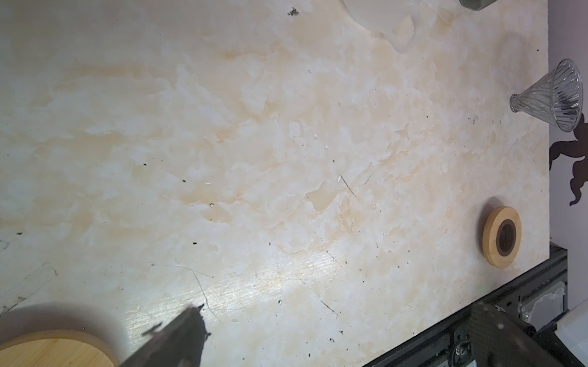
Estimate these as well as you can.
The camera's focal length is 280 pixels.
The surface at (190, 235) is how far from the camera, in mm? 281 mm
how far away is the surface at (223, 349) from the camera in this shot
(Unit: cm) 30.3 cm
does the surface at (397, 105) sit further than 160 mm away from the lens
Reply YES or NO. YES
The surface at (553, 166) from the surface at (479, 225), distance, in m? 0.334 m
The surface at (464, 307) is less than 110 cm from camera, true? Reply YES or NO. YES
